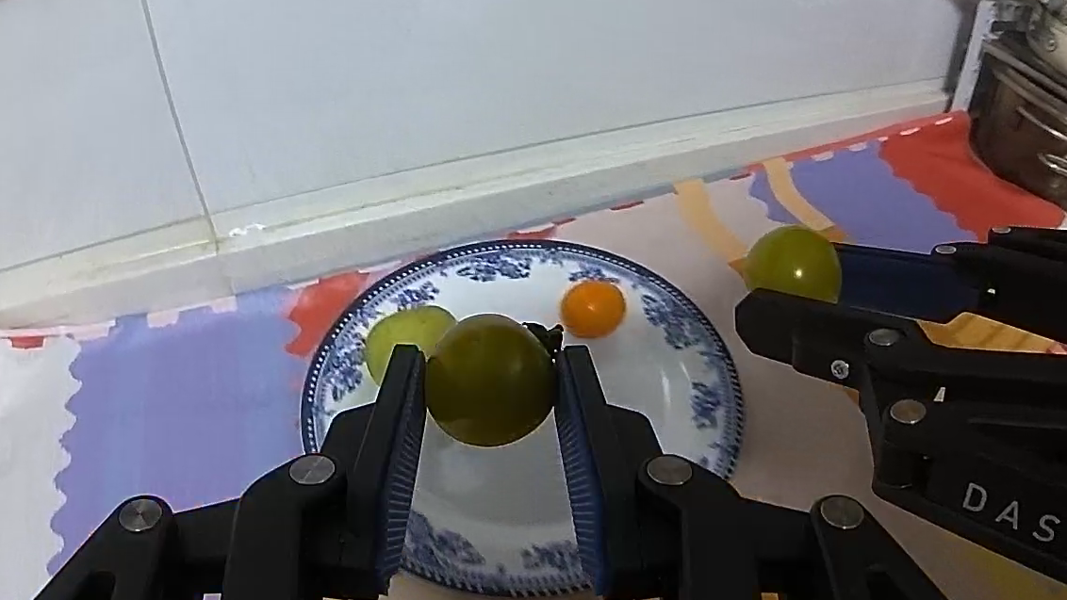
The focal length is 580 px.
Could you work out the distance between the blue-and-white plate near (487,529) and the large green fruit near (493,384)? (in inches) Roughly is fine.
Approx. 6 inches

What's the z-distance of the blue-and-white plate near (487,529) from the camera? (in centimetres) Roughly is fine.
Approx. 22 centimetres

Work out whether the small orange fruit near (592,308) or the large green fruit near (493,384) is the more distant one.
The small orange fruit

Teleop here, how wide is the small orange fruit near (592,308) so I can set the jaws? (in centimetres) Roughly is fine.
Approx. 4 centimetres

